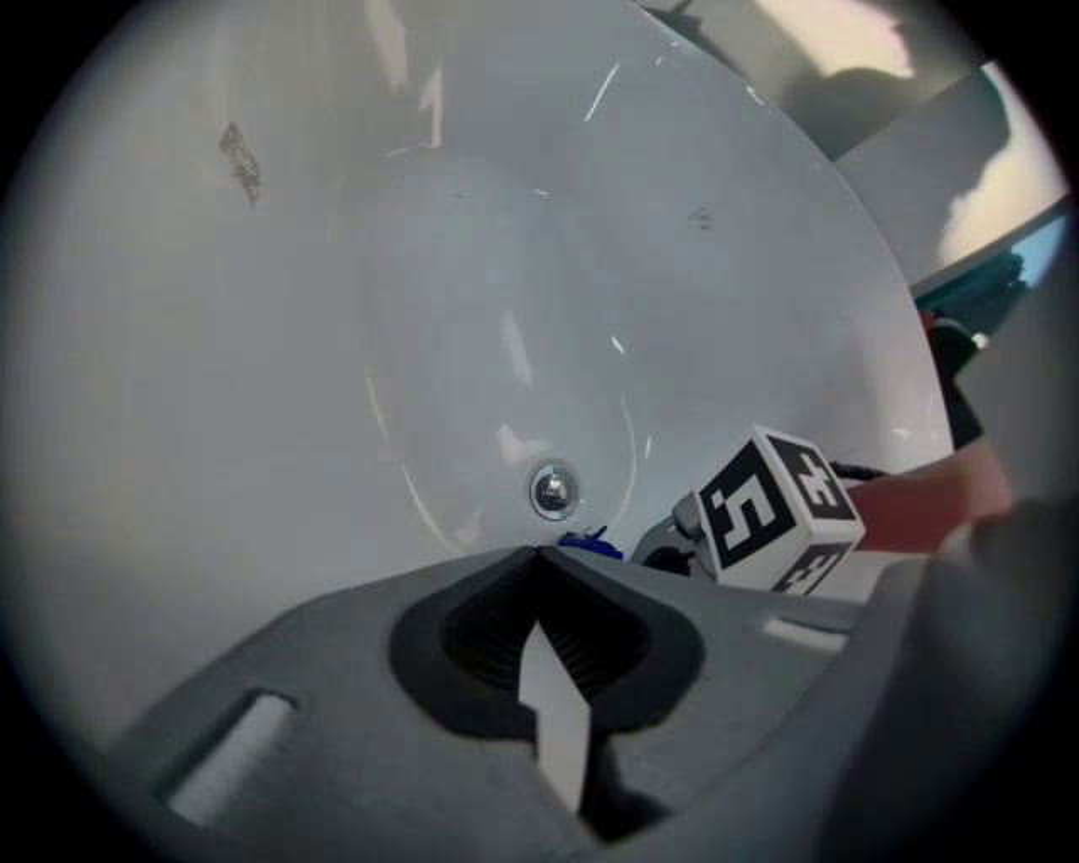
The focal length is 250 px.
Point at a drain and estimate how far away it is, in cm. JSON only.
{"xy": [557, 496], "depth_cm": 32.2}
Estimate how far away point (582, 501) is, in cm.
33.2
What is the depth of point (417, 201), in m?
0.333
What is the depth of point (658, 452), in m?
0.357
